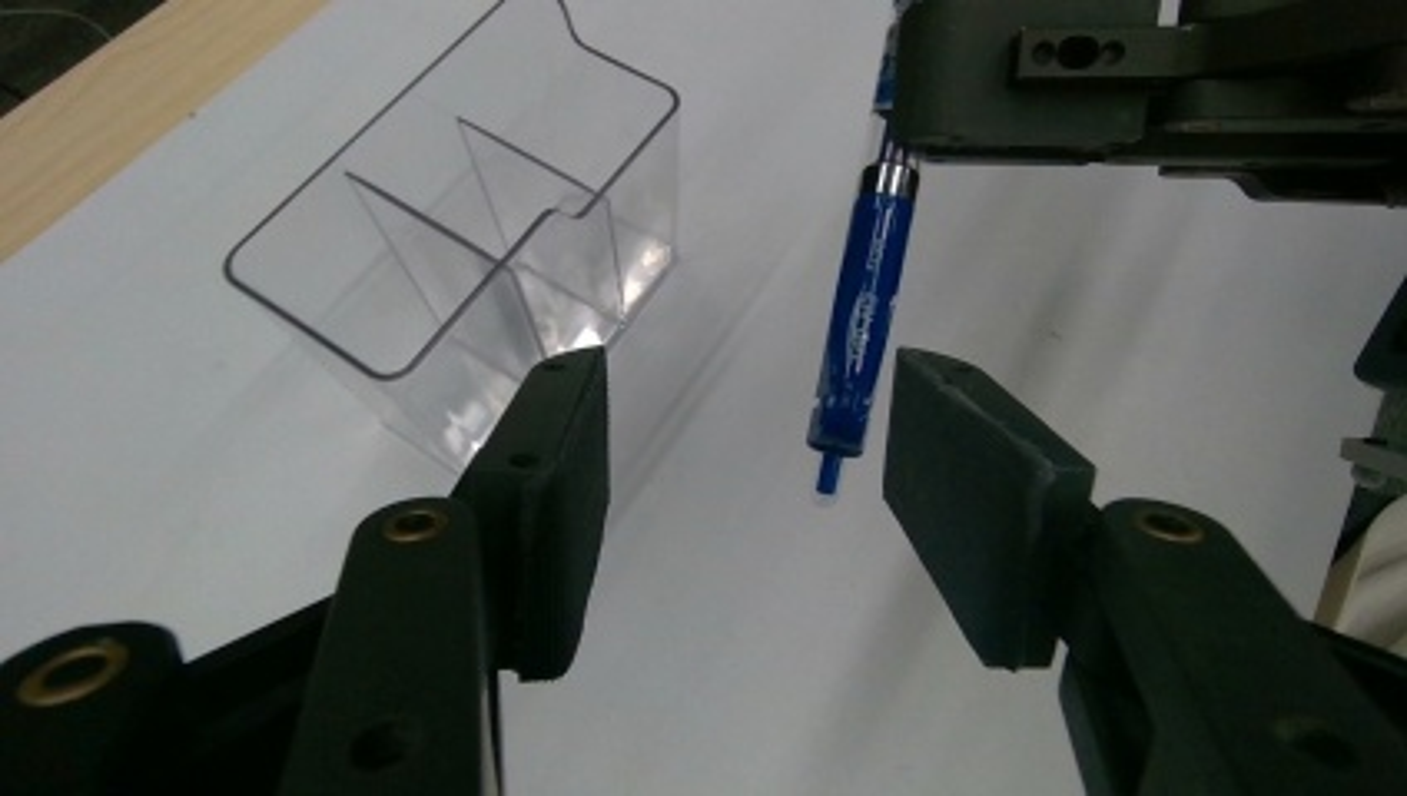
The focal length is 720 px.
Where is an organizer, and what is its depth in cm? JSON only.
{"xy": [462, 257], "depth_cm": 20.4}
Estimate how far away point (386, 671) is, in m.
0.06
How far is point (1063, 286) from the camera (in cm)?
30.5
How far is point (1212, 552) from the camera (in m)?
0.07
